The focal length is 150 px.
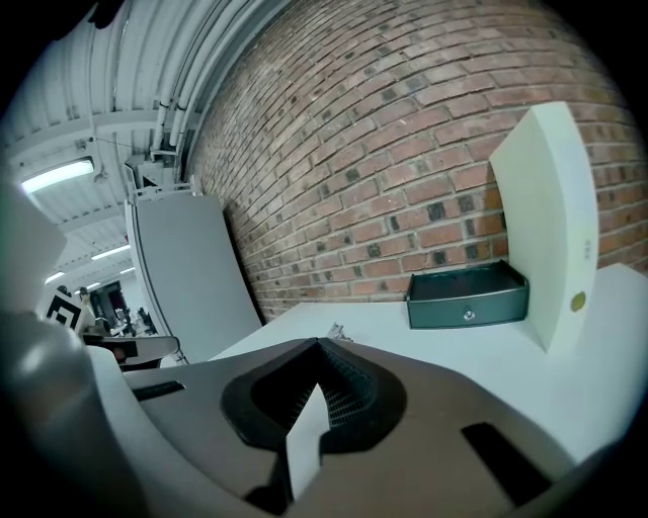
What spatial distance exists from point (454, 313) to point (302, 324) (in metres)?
0.435

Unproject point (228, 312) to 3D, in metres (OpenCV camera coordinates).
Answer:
(-0.535, 0.299, 0.772)

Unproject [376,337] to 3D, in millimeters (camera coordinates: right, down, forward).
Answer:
(123, 177, 318)

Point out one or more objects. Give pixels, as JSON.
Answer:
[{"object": "clip", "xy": [337, 331]}]

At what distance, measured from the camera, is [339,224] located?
0.490 meters

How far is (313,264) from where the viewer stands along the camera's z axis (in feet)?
1.991

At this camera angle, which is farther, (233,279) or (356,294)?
(233,279)

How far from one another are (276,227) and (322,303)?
393mm

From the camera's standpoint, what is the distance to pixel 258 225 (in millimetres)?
753

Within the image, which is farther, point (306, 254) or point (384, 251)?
point (306, 254)

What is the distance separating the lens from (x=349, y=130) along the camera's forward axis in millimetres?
376

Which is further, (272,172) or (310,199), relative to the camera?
(272,172)

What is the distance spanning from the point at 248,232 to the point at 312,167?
21.51 inches

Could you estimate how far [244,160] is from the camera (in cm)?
69.5

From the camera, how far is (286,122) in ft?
1.599

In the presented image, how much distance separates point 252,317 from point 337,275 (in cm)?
66.3

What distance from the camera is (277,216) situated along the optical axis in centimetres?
65.1

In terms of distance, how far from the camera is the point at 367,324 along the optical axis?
383mm
